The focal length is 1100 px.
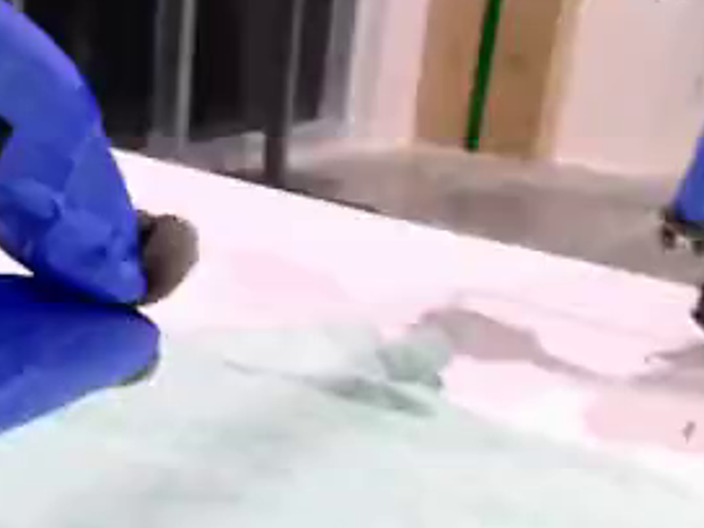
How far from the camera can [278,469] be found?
0.934ft

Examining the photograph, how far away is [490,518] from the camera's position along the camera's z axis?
27.6 centimetres

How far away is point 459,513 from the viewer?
27.6 centimetres

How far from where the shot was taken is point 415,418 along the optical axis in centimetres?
33.0

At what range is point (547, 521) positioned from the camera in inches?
10.98
